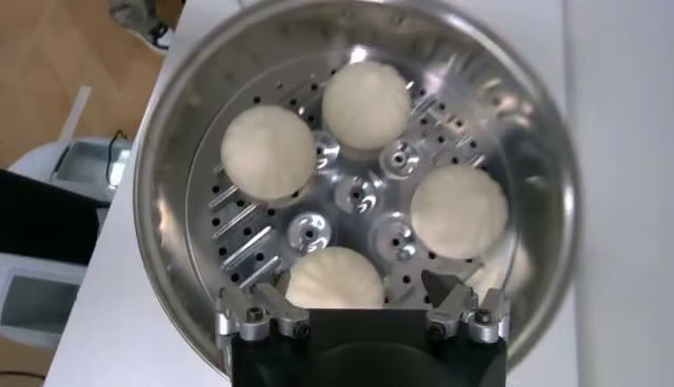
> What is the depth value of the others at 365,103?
approx. 28 centimeters
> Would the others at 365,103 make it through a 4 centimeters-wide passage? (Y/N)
N
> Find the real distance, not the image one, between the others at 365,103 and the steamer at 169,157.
approx. 15 centimeters
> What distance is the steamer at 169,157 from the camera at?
approx. 25 centimeters
